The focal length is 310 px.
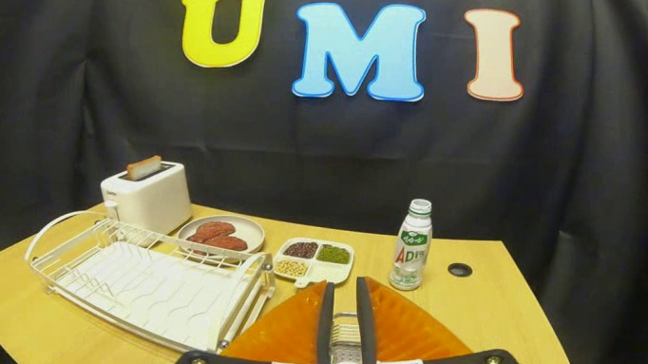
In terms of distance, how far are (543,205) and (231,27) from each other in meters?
1.098

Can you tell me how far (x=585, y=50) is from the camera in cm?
56.8

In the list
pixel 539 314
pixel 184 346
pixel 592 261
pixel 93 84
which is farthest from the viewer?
pixel 93 84

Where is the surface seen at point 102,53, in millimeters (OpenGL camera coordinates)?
(-847, 516, -843)

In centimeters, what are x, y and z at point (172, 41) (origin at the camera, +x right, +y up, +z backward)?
(-49.0, 49.0, -80.1)

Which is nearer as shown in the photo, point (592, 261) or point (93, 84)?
point (592, 261)

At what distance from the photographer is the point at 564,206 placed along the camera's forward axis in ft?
2.348

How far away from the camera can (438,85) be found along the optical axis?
2.404 feet

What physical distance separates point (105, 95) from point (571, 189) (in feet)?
5.139

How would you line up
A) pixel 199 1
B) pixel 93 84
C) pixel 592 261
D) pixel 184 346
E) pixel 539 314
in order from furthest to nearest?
pixel 93 84, pixel 199 1, pixel 592 261, pixel 539 314, pixel 184 346

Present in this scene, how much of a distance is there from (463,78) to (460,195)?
37.2cm

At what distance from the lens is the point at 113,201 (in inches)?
21.37

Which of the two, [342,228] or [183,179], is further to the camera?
[342,228]

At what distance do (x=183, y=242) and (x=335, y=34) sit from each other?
0.671 meters

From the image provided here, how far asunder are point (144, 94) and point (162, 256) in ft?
2.109

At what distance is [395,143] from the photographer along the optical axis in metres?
0.804

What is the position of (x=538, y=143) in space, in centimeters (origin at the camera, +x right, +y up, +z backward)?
(60.3, 11.3, -72.4)

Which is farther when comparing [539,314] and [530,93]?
[530,93]

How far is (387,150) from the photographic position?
81.4 cm

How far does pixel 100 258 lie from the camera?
0.508 meters

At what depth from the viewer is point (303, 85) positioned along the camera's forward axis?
31.12 inches

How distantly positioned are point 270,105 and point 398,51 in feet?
1.259

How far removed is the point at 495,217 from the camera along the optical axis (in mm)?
821
